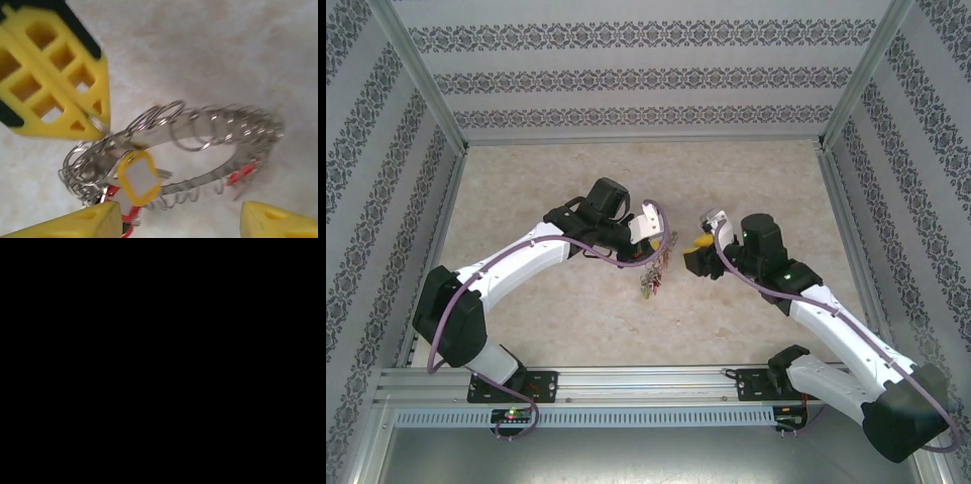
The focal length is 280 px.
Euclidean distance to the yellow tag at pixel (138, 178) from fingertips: 7.3 cm
